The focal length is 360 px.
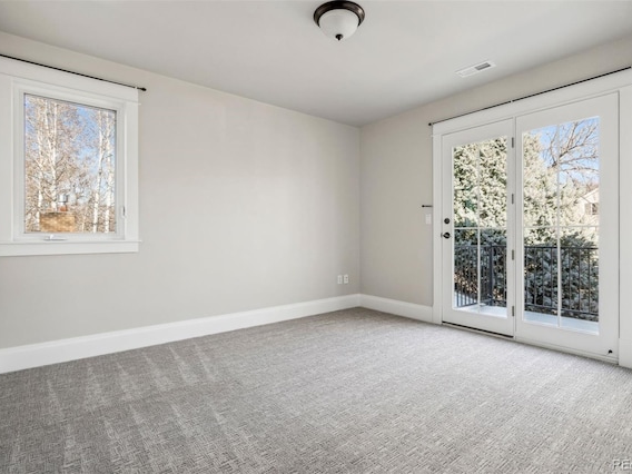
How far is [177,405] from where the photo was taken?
7.26 ft

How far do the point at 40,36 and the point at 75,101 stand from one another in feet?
1.65

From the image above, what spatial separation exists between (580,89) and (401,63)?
1.52 metres

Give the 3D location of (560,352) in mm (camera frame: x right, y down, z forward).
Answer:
(2131, 1004, 3028)

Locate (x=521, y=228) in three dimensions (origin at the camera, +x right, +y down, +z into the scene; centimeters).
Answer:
(195, -8, 331)

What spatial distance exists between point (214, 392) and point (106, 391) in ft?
2.39

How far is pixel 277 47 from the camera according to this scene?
292 centimetres

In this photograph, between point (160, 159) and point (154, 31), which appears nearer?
point (154, 31)

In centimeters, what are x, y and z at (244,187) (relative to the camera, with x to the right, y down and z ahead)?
(-81, -56, 407)

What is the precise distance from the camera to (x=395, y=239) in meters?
4.61

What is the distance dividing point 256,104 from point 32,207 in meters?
2.38

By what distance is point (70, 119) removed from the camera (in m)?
3.17

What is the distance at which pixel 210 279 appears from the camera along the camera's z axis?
12.5 feet

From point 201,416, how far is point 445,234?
3.06 m

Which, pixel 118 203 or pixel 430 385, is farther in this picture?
pixel 118 203

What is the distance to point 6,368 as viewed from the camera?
2.77 metres

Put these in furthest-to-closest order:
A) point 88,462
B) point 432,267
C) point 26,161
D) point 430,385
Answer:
1. point 432,267
2. point 26,161
3. point 430,385
4. point 88,462

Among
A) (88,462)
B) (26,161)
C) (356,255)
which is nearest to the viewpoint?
(88,462)

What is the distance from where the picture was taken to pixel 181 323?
3604 millimetres

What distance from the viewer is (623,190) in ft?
8.88

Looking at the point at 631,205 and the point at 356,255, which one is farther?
the point at 356,255

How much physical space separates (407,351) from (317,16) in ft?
9.01

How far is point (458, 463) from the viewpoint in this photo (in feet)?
5.24
